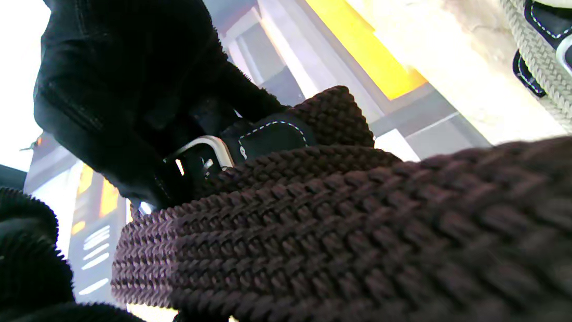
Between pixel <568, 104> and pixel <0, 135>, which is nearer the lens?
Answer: pixel <568, 104>
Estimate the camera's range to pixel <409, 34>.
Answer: 44.7 centimetres
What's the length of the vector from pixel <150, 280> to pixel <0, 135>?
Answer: 158.0 centimetres
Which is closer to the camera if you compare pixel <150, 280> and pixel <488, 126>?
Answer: pixel <150, 280>
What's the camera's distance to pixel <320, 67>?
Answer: 58.5 centimetres
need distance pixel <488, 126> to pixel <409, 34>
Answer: 17.2 centimetres
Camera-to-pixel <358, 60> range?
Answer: 55.7 centimetres
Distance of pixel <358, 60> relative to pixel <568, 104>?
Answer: 39.9 centimetres
